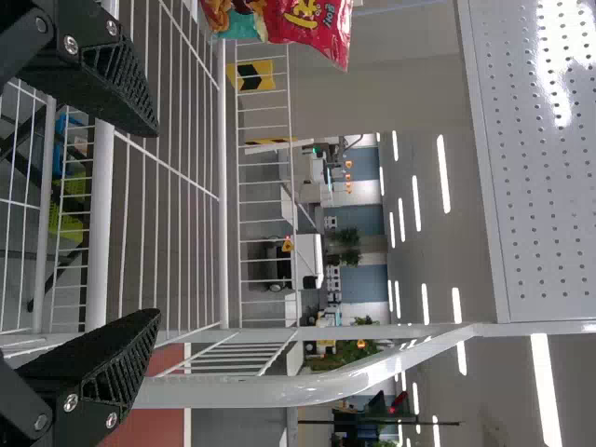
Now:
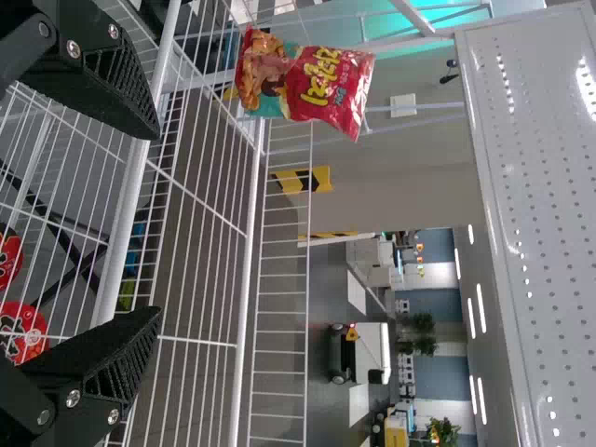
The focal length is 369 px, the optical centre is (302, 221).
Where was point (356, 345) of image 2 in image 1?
[291, 255]
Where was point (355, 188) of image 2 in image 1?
[300, 86]
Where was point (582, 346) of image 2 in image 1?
[543, 173]
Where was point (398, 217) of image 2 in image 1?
[339, 121]
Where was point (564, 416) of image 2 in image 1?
[525, 229]
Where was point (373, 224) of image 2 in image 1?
[315, 129]
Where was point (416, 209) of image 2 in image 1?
[358, 112]
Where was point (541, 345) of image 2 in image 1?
[511, 174]
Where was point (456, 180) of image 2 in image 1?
[400, 80]
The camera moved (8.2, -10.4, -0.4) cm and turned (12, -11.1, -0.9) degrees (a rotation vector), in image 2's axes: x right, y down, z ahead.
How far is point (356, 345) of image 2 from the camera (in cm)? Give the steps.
In image 1: (291, 255)
Lens distortion: small
Without the rotation = (291, 255) rotated by (-12, 11.1, 0.9) degrees = (363, 337)
Shift in y = 337 - 345 = -8 px, too small to triangulate
Depth ~ 456.5 cm
